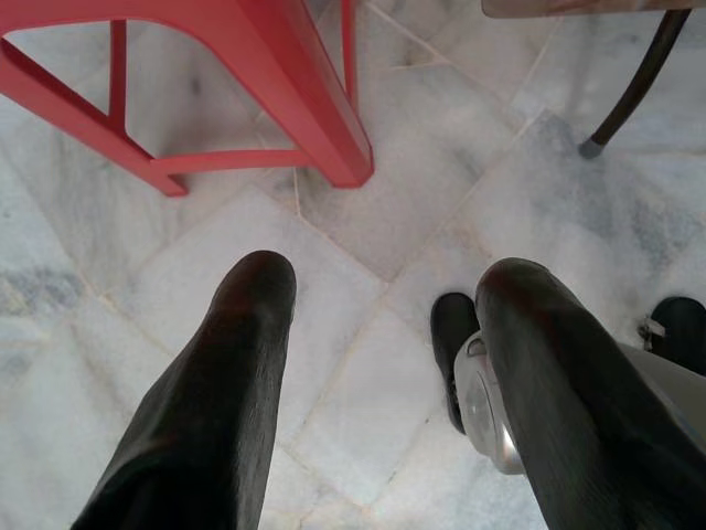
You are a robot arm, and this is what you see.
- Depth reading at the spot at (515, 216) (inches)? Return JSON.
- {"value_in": 25.3}
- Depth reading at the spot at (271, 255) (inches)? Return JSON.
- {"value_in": 4.1}
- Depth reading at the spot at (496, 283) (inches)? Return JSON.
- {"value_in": 3.8}
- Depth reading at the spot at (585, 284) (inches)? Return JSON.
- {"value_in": 24.8}
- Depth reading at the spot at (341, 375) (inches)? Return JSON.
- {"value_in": 26.1}
